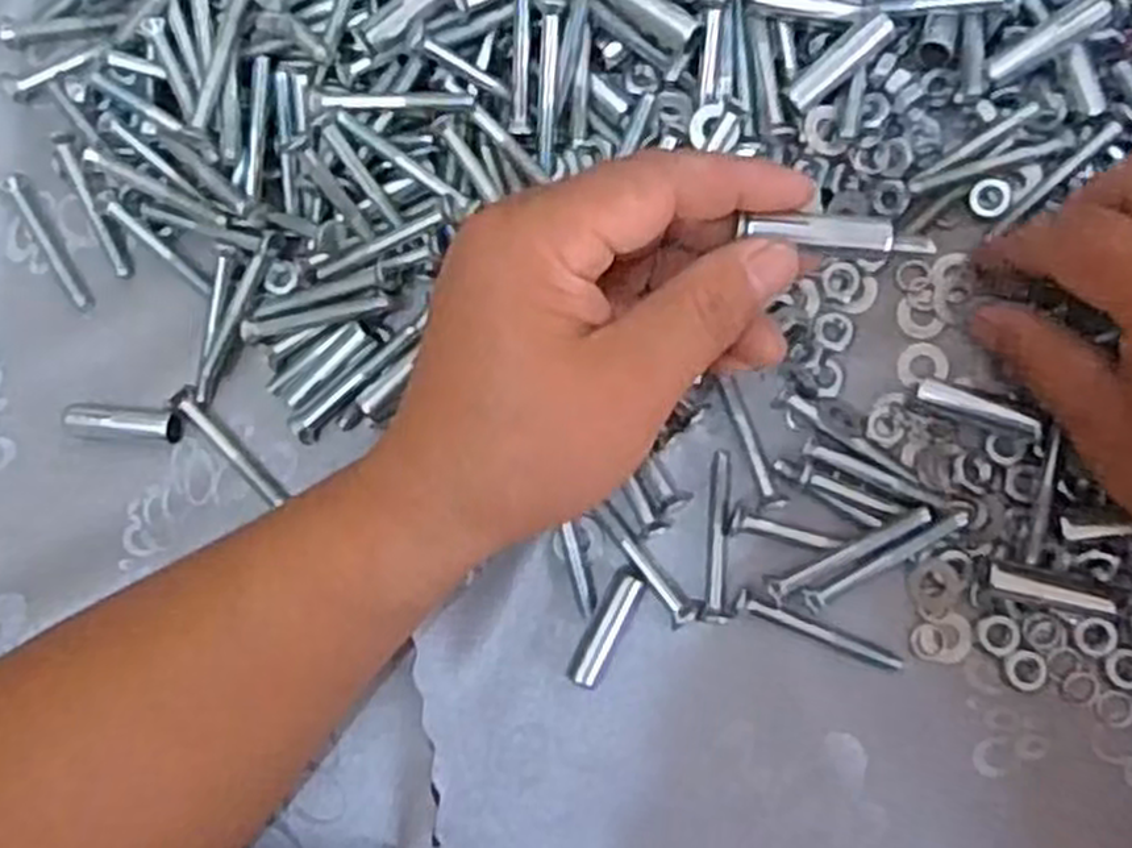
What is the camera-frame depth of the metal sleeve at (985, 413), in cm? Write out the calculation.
Edge pixels: (915, 387), (1042, 431)
True size across the line of sight ≈ 4.3 cm
Apparent size = √((1042 - 915)² + (431 - 387)²) = 134 px
Focal length ≈ 1020 px
Depth = focal length · true size / apparent size = 1020 · 4.3 / 134 = 32.7 cm
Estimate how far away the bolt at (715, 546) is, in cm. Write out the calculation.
Edge pixels: (720, 449), (714, 620)
True size across the line of sight ≈ 5.6 cm
Apparent size = √((720 - 714)² + (620 - 449)²) = 171 px
Depth = focal length · true size / apparent size = 1020 · 5.6 / 171 = 33.4 cm
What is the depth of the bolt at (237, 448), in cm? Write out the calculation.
Edge pixels: (176, 392), (282, 504)
True size across the line of sight ≈ 5.3 cm
Apparent size = √((282 - 176)² + (504 - 392)²) = 154 px
Depth = focal length · true size / apparent size = 1020 · 5.3 / 154 = 35.1 cm
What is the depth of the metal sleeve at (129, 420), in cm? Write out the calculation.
Edge pixels: (61, 418), (183, 427)
True size across the line of sight ≈ 4.3 cm
Apparent size = √((183 - 61)² + (427 - 418)²) = 122 px
Depth = focal length · true size / apparent size = 1020 · 4.3 / 122 = 36.0 cm
